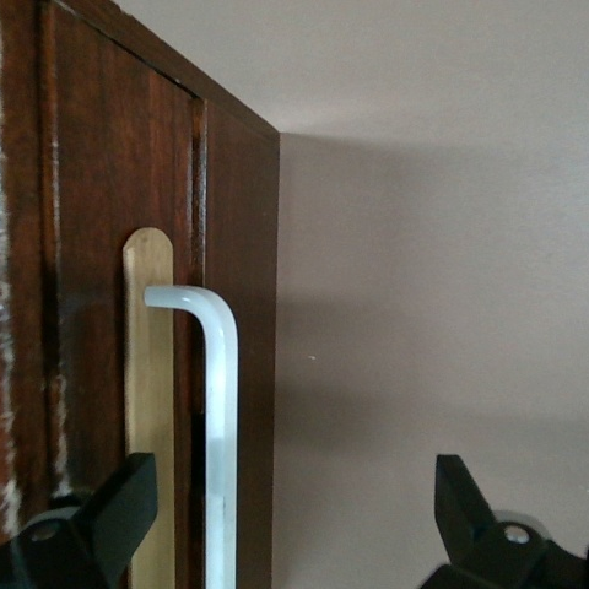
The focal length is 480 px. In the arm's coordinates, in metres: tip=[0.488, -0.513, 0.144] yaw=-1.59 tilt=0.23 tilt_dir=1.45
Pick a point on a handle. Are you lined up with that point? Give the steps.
Handle: at (220, 430)
Going straight down, the gripper lands at: (363, 379)
Offset right in the picture: about -0.026 m
Offset up in the picture: about 0.016 m (measured parallel to the ground, though from here the point appears below the landing spot)
Picture right, in the arm's axes = (cos(yaw), sin(yaw)) = (cos(-1.59), sin(-1.59)) = (-0.019, -1.000)
Picture up, in the arm's axes = (-sin(yaw), cos(yaw)) = (1.000, -0.019)
Move = offset right * picture right + offset up * picture up = -0.026 * (-0.019, -1.000) + 0.016 * (1.000, -0.019) = (0.016, 0.026) m
New position = tip + move = (0.488, -0.513) + (0.016, 0.026) = (0.504, -0.487) m
Length of the move = sqrt(0.016^2 + 0.026^2) = 0.031 m
Lined up (within 0.02 m)? 0.031 >= 0.02, so no
